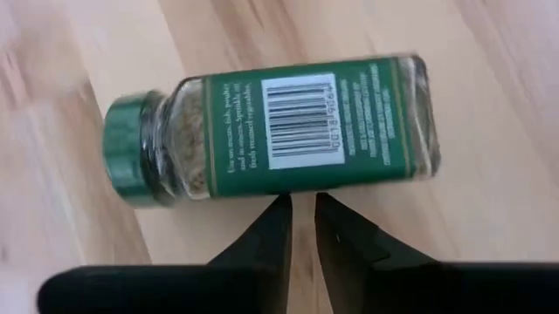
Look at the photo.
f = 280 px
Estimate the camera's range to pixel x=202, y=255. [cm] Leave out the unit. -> 12.9
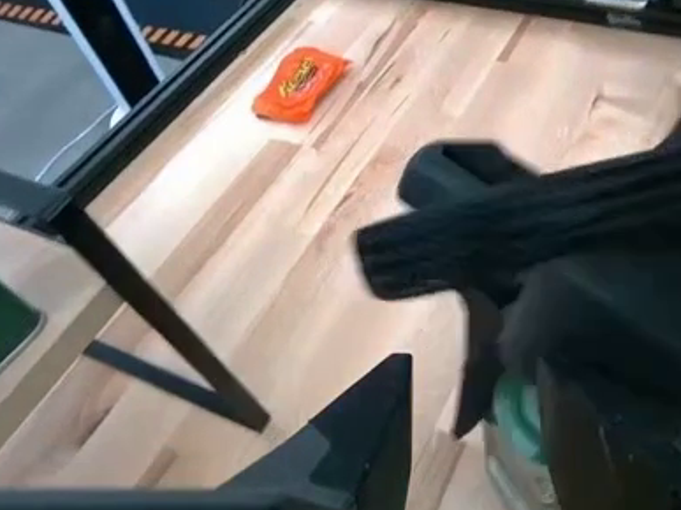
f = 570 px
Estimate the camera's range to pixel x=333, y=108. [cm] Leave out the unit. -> 47.7
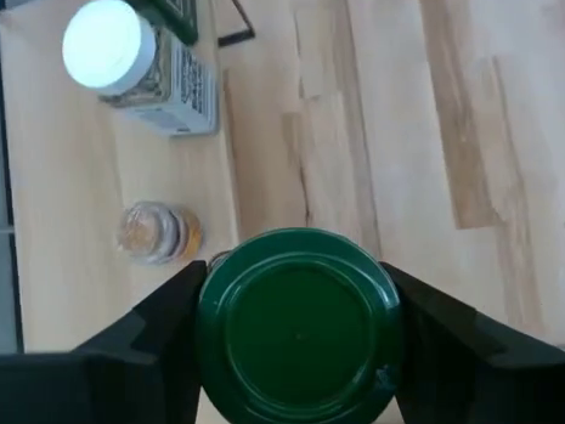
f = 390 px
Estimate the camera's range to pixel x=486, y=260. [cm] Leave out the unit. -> 37.5
